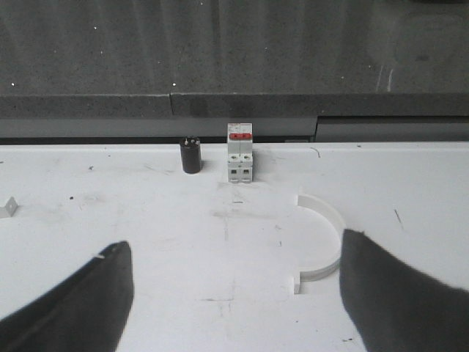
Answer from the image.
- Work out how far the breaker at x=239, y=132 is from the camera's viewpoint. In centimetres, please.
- Approximately 50.0 cm.
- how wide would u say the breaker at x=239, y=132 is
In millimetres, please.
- Something like 34 mm.
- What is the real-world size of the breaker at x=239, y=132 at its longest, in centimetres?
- I'd put the breaker at x=239, y=132 at 8.3 cm.
